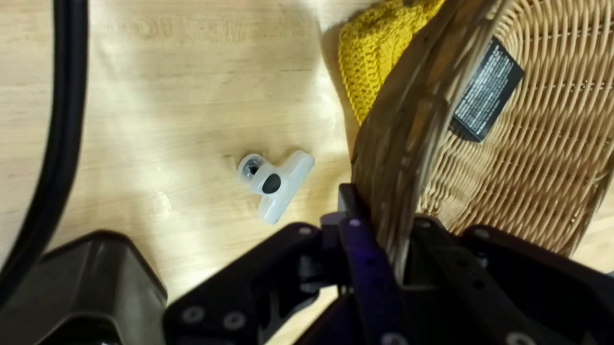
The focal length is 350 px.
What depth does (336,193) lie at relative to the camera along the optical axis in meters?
0.42

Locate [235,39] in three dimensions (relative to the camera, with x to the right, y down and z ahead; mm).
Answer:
(-66, -123, 321)

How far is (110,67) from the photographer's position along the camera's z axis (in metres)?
0.29

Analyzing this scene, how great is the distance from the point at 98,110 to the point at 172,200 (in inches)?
4.10

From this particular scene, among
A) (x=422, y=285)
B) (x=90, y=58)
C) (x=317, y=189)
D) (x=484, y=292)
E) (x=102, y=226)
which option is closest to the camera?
(x=484, y=292)

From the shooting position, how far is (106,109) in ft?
0.99

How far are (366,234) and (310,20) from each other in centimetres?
28.0

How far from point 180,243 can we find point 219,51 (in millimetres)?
198

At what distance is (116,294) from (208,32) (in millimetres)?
236

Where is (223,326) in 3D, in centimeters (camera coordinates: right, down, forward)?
(-2.0, 3.6, 8.4)

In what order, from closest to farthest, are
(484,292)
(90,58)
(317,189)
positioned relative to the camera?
(484,292), (90,58), (317,189)

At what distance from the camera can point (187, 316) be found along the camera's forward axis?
0.08 meters

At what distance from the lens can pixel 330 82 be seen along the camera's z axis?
1.215 feet

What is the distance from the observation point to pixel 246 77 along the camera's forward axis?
1.103 feet

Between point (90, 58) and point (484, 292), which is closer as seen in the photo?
point (484, 292)

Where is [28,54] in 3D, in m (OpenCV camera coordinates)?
(-0.213, -0.091, 0.268)

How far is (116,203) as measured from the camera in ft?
1.09

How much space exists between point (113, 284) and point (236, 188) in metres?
0.14

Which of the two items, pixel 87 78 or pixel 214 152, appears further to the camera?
pixel 214 152

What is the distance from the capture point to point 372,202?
0.443 ft

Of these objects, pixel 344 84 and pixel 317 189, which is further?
pixel 317 189

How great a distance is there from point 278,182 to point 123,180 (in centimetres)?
14.4

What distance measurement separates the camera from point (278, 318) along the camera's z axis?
0.354ft
